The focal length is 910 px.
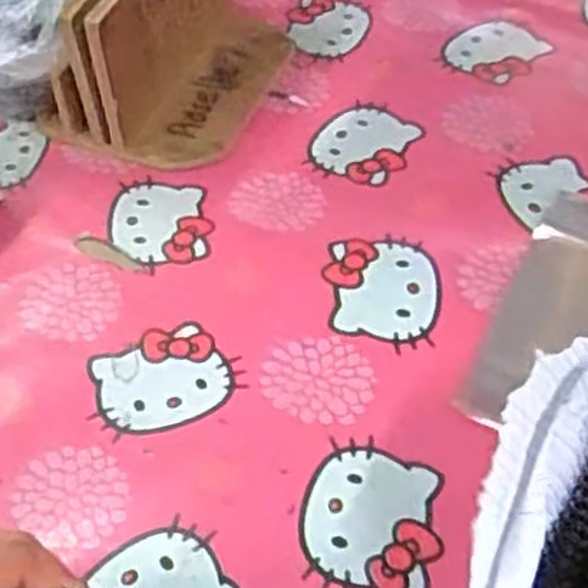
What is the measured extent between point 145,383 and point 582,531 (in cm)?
27.0

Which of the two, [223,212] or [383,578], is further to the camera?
[223,212]

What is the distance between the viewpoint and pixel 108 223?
639mm

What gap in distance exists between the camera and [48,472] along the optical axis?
0.526 m

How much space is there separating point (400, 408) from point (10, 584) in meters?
0.259

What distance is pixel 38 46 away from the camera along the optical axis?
61.8 cm

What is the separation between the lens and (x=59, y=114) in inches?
26.98

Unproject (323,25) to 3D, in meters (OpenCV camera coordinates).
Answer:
(0.025, -0.230, 0.777)

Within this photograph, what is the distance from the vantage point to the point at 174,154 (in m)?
0.682

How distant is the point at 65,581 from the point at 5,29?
0.397m

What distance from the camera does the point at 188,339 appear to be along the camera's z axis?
1.913 feet

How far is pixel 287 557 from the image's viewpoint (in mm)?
490

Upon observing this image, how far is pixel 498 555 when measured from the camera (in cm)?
38.2

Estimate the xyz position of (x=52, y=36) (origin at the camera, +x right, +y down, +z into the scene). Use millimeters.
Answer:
(-167, -178, 615)

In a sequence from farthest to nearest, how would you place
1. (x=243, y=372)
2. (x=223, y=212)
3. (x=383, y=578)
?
1. (x=223, y=212)
2. (x=243, y=372)
3. (x=383, y=578)

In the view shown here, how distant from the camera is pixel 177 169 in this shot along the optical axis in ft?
2.210

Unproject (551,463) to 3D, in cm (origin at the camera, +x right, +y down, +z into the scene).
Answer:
(11.5, 7.6, 42.5)

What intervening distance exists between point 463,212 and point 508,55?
0.177m

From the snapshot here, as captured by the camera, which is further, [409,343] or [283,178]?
[283,178]

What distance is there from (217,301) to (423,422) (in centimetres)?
15.4

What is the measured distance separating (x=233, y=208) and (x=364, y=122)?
5.22 inches

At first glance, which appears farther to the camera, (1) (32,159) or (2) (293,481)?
(1) (32,159)

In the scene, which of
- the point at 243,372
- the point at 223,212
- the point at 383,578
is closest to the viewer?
the point at 383,578
